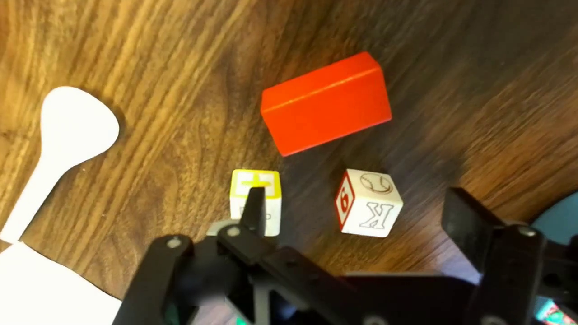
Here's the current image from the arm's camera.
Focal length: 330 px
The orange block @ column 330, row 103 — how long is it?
0.059 metres
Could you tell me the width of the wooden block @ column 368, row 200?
0.043 metres
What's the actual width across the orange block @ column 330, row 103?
0.037 metres
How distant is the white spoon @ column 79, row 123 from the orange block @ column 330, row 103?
0.134 metres
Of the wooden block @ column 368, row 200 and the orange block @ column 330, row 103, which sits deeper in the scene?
The wooden block
